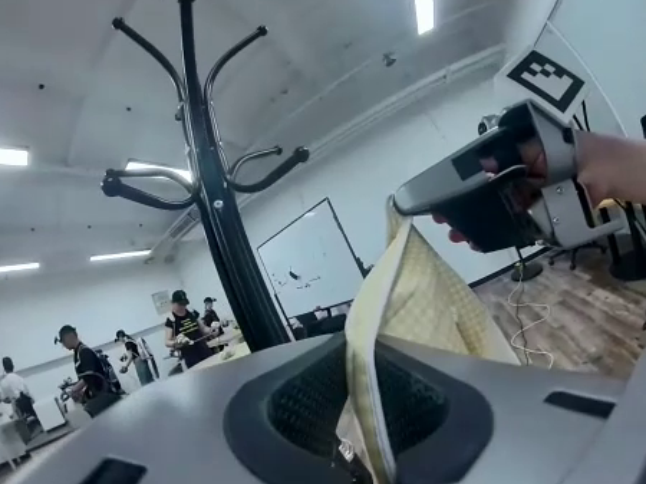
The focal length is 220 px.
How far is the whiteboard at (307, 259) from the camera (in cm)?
210.3
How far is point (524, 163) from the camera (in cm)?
13.4
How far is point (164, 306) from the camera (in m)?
4.004
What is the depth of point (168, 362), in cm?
345.8
